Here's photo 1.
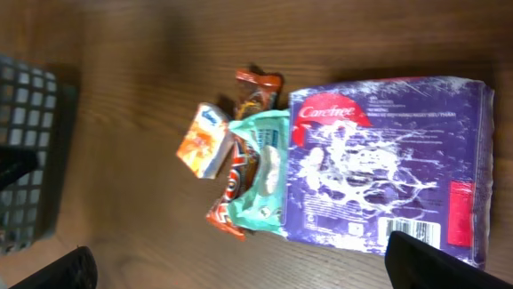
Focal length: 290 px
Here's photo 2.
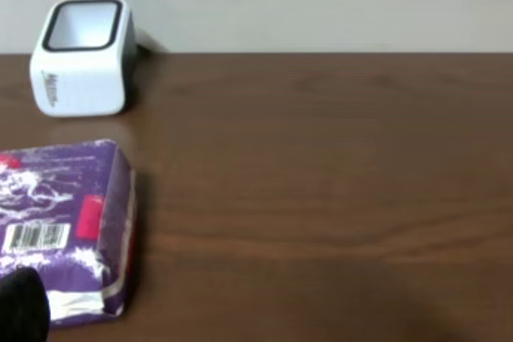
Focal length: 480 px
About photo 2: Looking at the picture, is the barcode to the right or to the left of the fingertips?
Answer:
left
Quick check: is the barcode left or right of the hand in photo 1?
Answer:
right
